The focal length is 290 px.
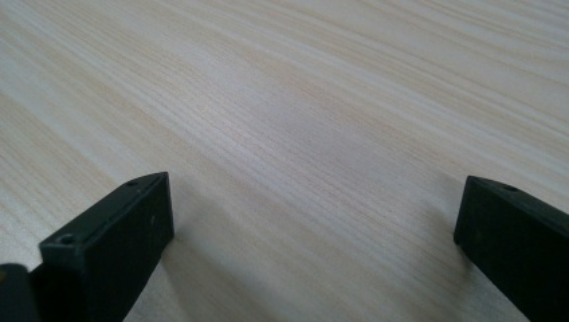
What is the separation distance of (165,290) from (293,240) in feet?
0.140

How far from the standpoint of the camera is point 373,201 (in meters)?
0.103

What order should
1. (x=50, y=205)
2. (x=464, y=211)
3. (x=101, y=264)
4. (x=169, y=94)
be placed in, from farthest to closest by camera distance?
(x=169, y=94)
(x=50, y=205)
(x=464, y=211)
(x=101, y=264)

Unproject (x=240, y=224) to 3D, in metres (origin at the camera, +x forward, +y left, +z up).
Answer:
(0.099, 0.015, -0.022)

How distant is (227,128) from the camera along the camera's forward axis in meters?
0.116

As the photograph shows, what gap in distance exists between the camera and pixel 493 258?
72 millimetres

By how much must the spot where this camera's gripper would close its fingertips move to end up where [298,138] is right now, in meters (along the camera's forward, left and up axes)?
(0.002, 0.003, 0.015)

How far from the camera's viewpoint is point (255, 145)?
0.370ft

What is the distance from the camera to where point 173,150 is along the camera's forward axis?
0.112 meters

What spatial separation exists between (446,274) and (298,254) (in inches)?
1.86

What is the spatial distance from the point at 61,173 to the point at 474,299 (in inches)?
5.81

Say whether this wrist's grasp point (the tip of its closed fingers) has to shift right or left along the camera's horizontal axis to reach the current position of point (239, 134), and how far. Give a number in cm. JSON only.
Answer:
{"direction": "left", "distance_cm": 2.6}

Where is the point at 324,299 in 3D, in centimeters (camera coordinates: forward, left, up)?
(8.9, -1.2, -4.3)

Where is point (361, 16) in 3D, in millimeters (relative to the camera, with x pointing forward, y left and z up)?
(147, -39, 73)

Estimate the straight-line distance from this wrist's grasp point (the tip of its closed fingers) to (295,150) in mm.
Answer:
11

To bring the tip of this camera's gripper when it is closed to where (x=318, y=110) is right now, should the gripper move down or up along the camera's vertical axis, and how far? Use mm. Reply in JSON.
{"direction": "up", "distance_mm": 27}

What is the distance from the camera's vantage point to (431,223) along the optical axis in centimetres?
9.9

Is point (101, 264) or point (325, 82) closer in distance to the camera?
point (101, 264)

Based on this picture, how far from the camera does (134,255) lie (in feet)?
0.212

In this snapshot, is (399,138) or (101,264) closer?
(101,264)

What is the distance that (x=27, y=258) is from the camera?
0.093m

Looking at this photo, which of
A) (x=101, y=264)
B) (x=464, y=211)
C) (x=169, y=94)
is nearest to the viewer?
(x=101, y=264)

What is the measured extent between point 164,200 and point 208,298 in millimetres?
35

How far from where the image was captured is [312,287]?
9.0cm

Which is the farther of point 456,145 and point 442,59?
point 442,59

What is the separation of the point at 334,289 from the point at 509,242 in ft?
0.157

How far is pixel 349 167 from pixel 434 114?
44 millimetres
